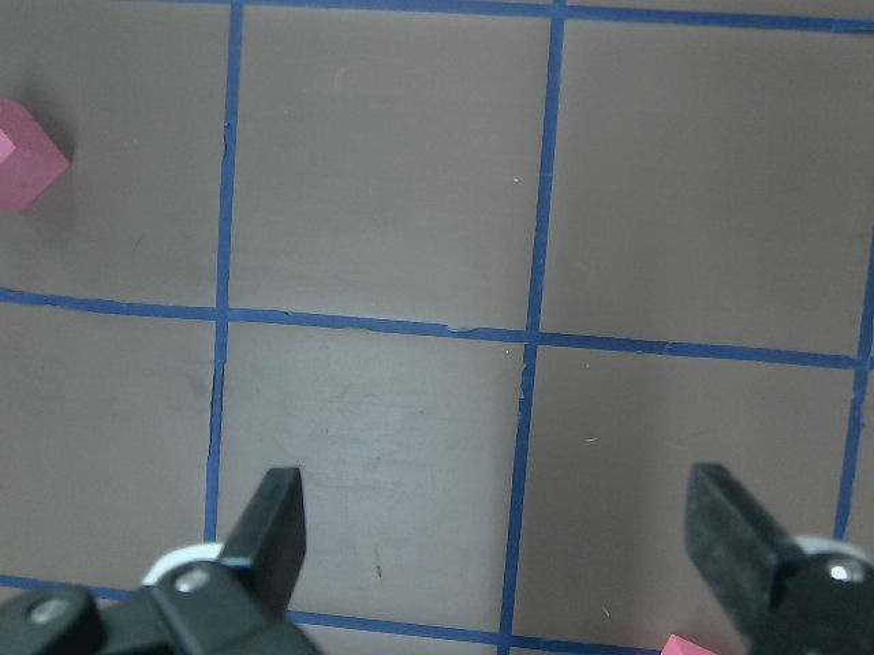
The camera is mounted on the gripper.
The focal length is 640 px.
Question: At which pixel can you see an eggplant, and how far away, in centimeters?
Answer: I can't answer that: there isn't an eggplant in the photo.

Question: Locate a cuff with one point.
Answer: There isn't a cuff in this view.

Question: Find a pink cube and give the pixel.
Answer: <21, 156>

